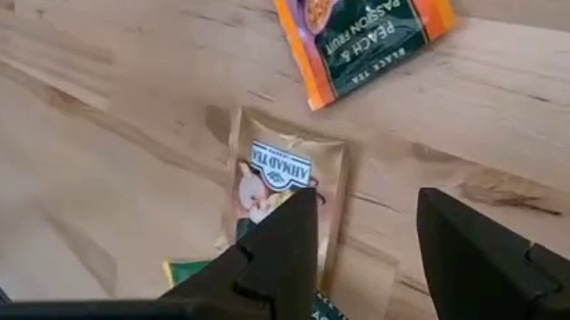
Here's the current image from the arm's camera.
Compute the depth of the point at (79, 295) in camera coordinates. Roughly 35.4 cm.
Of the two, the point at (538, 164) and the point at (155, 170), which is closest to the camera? The point at (538, 164).
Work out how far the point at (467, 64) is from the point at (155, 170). Roughly 18.6 cm.
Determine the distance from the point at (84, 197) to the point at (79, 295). Roughly 8.1 cm.
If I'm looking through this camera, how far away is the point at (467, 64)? Roughly 13.2 cm.
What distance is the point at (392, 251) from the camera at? Roughly 16.1 cm.
